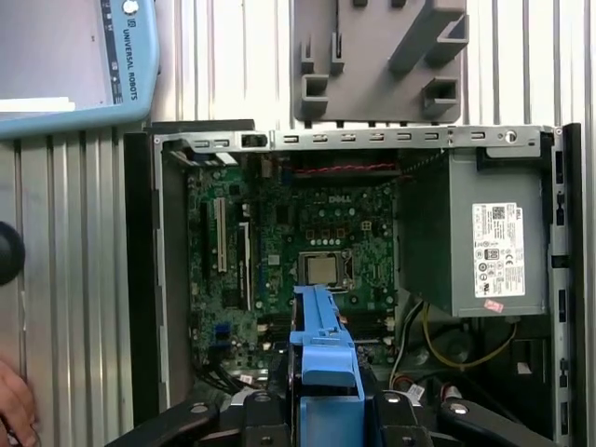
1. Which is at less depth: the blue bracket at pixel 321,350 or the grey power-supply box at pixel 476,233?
The blue bracket
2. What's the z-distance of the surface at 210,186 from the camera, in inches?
17.1 inches
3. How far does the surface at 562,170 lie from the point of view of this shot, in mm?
294 millimeters
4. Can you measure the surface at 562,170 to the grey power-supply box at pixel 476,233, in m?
0.083 meters
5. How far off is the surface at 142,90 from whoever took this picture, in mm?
411 millimeters
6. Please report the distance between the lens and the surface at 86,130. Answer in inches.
17.7 inches
